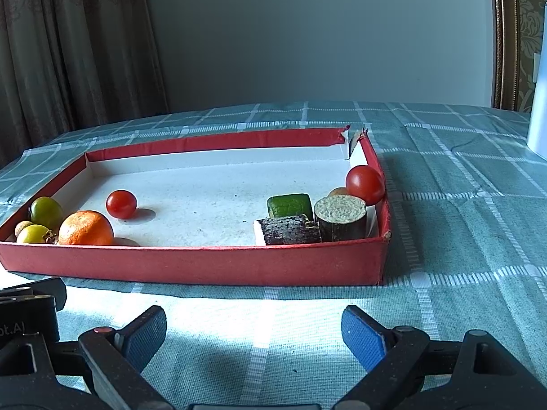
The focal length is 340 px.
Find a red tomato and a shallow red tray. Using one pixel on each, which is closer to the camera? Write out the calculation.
Red tomato: pixel (121, 204), depth ~ 27.2 cm
Shallow red tray: pixel (191, 266), depth ~ 19.3 cm
Comparison: 19.3 < 27.2
Answer: shallow red tray
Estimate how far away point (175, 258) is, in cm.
19.0
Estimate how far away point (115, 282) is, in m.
0.217
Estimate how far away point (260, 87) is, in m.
1.129
